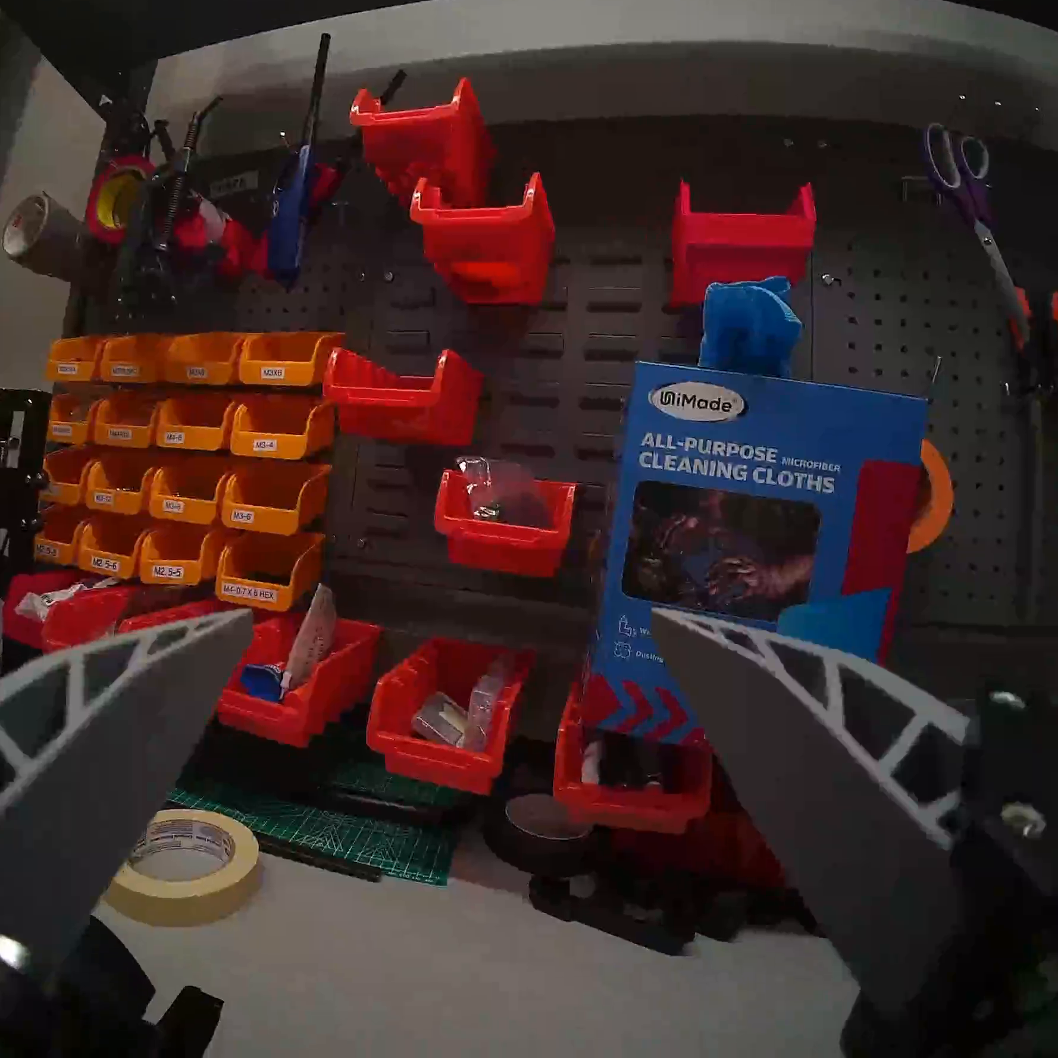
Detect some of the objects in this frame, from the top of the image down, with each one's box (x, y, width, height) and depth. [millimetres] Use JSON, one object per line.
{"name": "red plastic bin", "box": [350, 77, 144, 131], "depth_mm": 499}
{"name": "purple handled scissors", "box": [923, 123, 106, 228], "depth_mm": 417}
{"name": "red plastic bin", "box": [411, 173, 144, 132], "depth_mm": 479}
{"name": "red plastic bin", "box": [669, 182, 147, 124], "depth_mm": 437}
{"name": "blue cloth", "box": [699, 276, 104, 102], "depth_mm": 362}
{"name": "orange plastic bin", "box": [162, 332, 83, 54], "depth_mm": 633}
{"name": "red plastic bin", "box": [323, 348, 160, 98], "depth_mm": 472}
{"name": "orange plastic bin", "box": [155, 393, 85, 58], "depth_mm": 663}
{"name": "orange plastic bin", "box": [230, 395, 104, 65], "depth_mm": 638}
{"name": "orange plastic bin", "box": [146, 457, 88, 68], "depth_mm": 656}
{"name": "orange plastic bin", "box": [218, 461, 114, 74], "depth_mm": 626}
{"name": "red plastic bin", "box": [434, 470, 141, 107], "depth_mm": 441}
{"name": "orange plastic bin", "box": [138, 524, 91, 62], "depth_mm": 639}
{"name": "orange plastic bin", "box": [216, 533, 108, 79], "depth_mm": 629}
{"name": "red plastic bin", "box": [217, 615, 164, 133], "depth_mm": 490}
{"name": "red plastic bin", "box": [367, 639, 168, 155], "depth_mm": 548}
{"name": "red plastic bin", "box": [553, 684, 160, 149], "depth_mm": 358}
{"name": "green cutting mat", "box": [170, 780, 288, 106], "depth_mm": 450}
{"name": "beige masking tape roll", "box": [104, 809, 155, 117], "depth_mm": 391}

